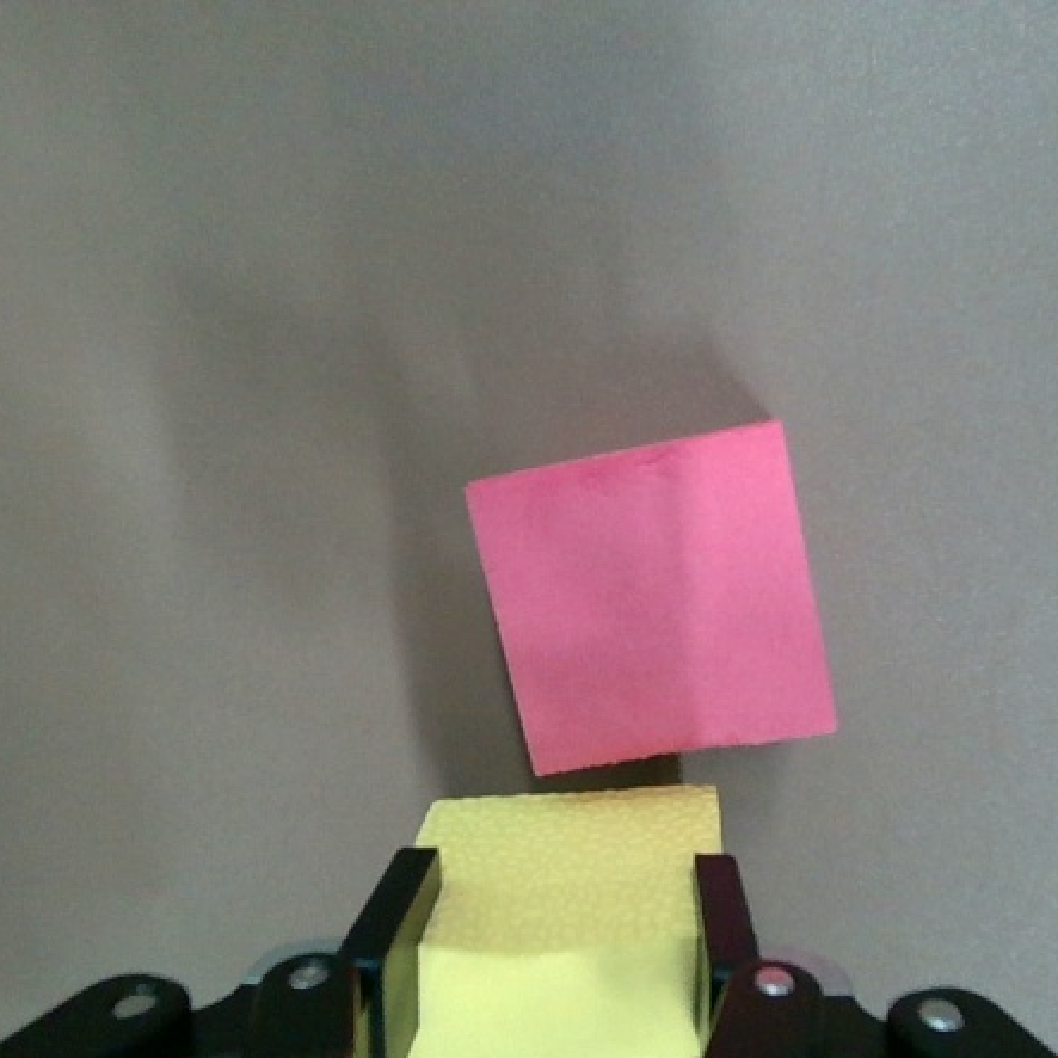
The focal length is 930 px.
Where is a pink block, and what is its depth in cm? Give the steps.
Position in the image: (650, 583)
Edge pixels: (502, 633), (807, 575)
Size in pixels = sqrt((807 - 502)^2 + (633 - 575)^2) = 310 px
Physical size ≈ 5.9 cm
Distance from the camera = focal length * physical size / size in pixels = 930 * 5.9 / 310 = 17.7 cm
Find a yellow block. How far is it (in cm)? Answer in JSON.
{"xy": [555, 1037], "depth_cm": 13.6}
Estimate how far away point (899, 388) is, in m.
0.218
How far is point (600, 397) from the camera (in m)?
0.228
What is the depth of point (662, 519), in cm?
17.2
